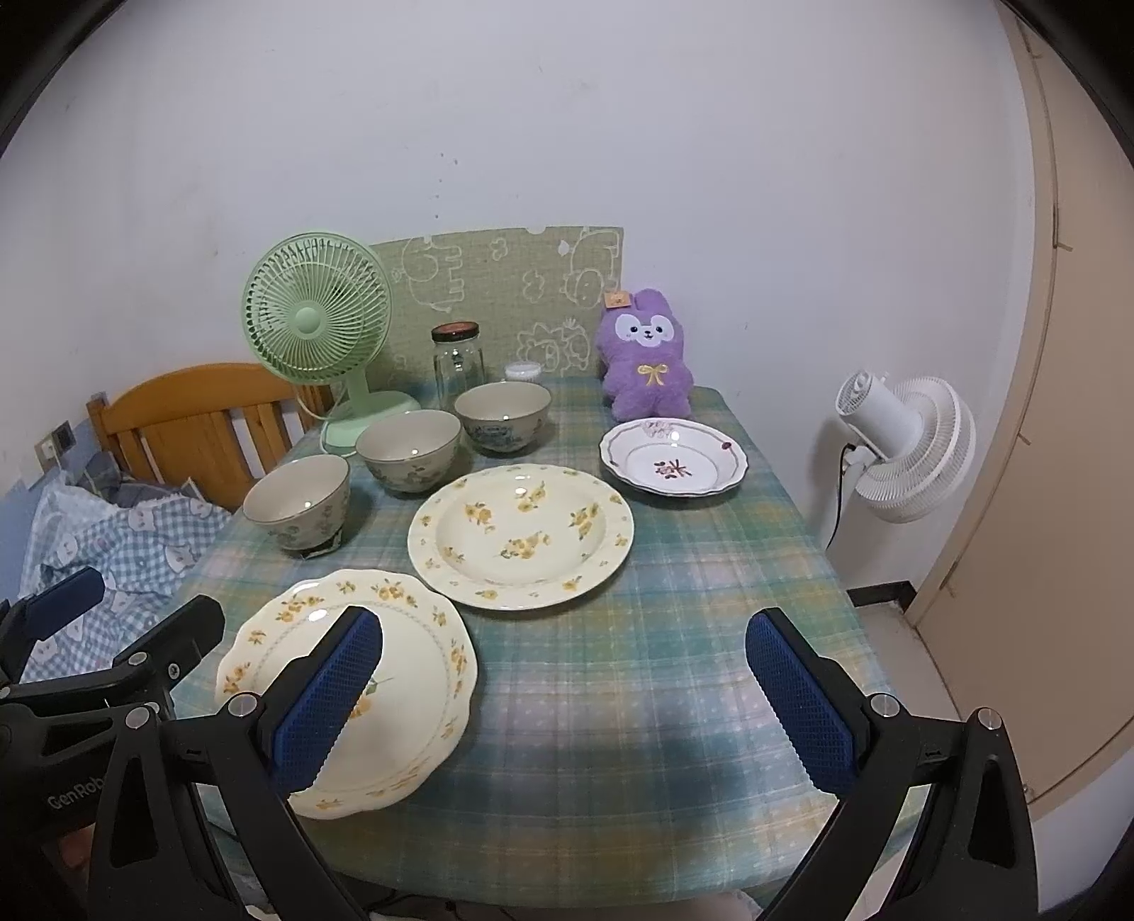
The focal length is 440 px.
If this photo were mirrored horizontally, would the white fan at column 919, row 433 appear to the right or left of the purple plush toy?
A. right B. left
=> B
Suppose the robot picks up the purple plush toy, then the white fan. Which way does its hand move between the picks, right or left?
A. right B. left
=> A
